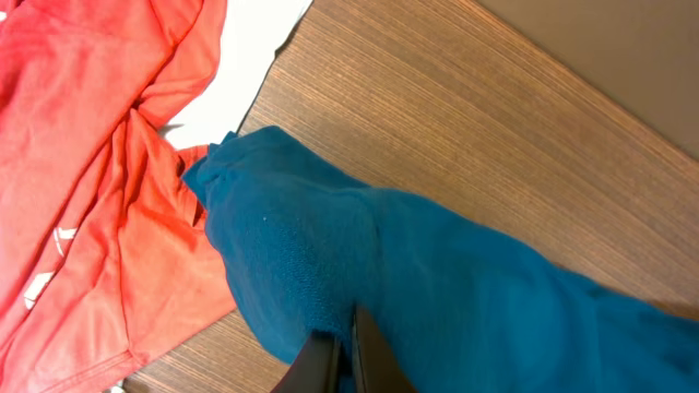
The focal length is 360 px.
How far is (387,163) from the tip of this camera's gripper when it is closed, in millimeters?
259

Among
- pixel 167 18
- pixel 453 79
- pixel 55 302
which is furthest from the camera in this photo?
pixel 453 79

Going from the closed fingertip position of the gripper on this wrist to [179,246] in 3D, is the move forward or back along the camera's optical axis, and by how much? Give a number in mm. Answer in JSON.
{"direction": "forward", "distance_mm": 206}

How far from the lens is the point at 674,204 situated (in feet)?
1.247

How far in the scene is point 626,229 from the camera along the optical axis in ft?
1.214

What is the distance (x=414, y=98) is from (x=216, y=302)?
266 millimetres

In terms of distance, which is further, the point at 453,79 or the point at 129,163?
the point at 453,79

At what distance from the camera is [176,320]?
299mm

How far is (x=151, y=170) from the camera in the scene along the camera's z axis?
297 mm

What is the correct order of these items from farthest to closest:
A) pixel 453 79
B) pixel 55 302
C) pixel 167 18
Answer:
pixel 453 79 → pixel 167 18 → pixel 55 302

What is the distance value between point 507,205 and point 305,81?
0.234 meters

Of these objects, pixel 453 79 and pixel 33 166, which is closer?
pixel 33 166

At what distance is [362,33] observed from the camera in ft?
1.157

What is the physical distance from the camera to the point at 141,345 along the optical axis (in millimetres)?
291

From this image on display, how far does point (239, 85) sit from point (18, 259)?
0.223 metres

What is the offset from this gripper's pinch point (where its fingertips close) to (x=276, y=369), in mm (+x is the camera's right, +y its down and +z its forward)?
(-63, 118, 216)

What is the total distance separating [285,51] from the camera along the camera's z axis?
1.118 feet

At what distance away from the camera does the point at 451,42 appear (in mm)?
364

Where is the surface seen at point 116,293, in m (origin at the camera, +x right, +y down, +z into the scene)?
(-0.192, 0.079, 0.289)

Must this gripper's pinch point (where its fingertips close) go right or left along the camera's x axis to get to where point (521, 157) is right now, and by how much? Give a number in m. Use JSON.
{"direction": "right", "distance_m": 0.177}

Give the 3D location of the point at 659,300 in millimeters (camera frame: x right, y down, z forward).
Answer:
(324, 108, 367)

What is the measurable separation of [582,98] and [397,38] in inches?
8.30

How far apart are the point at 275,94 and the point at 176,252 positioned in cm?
16.8

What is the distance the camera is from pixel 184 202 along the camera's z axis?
30.2cm

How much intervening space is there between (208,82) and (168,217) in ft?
0.408

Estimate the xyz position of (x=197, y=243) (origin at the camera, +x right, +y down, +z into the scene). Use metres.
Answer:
(-0.131, 0.040, 0.303)
